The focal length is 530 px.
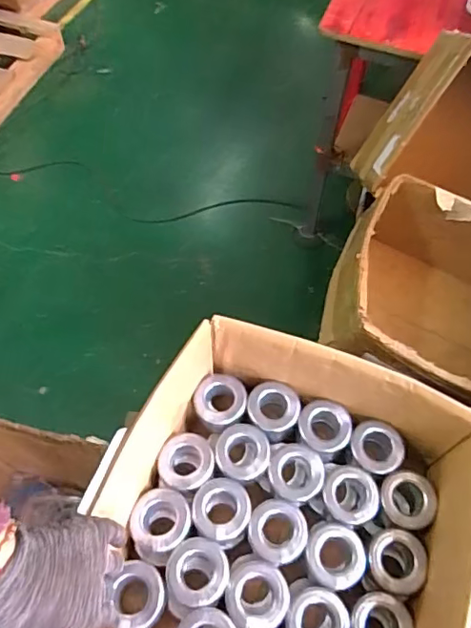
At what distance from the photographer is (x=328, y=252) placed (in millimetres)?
1657

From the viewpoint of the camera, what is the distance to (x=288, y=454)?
1.987 feet

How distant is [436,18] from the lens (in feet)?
3.716

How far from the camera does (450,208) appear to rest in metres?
0.886

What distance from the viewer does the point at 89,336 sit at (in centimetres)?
151.3

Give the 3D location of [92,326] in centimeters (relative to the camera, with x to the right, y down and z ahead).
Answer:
(-39.7, 3.1, 152.6)

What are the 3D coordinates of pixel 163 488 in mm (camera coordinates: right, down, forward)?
(-76, 186, 591)

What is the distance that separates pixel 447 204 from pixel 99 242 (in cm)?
107.9

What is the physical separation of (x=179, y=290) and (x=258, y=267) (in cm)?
25.2

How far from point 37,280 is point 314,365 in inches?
46.73

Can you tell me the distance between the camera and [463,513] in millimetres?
553

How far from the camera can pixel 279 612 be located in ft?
1.744

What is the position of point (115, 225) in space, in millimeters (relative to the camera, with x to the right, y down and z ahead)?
(-365, -277, 1657)

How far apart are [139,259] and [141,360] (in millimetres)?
320

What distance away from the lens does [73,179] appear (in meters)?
1.737

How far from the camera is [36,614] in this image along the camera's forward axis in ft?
1.351

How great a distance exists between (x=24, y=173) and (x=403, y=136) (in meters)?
1.316

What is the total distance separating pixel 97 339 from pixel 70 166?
615mm
